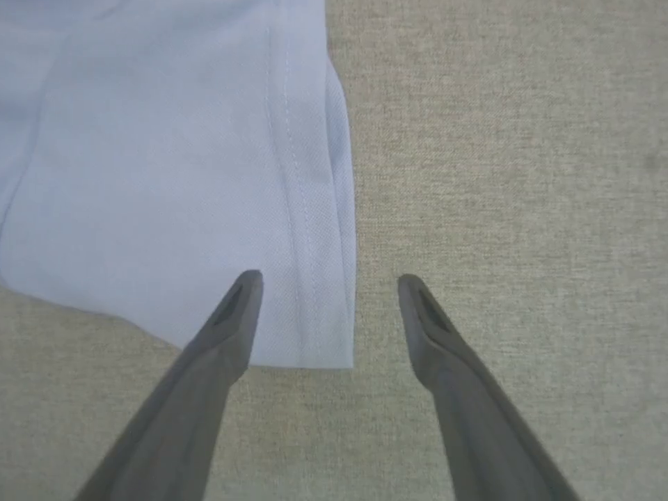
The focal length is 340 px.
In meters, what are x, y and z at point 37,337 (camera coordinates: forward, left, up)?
(0.144, 0.133, -0.039)

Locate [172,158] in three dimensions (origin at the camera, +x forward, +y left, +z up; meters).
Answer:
(0.135, 0.065, 0.037)

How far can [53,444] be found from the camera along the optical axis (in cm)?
14.3

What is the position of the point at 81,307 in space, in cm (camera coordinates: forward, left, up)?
(13.9, 10.8, -2.4)

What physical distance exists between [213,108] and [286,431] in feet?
0.449

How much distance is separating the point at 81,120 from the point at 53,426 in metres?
0.135

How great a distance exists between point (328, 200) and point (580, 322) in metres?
0.113

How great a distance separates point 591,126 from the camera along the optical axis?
14.1cm

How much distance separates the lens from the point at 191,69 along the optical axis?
13.3 cm

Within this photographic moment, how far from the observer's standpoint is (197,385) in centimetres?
6.8

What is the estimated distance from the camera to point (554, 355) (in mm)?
142

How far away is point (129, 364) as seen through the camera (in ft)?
0.468

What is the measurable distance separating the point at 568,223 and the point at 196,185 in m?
0.151

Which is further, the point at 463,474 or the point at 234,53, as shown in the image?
the point at 234,53

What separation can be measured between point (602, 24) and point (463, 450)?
0.568 feet

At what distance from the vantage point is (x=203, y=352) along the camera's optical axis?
0.246ft

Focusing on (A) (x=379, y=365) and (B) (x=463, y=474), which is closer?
(B) (x=463, y=474)

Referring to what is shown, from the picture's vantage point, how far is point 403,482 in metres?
0.143

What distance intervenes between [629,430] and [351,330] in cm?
12.1

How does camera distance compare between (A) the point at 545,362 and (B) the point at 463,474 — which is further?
(A) the point at 545,362

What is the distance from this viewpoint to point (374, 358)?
143 mm
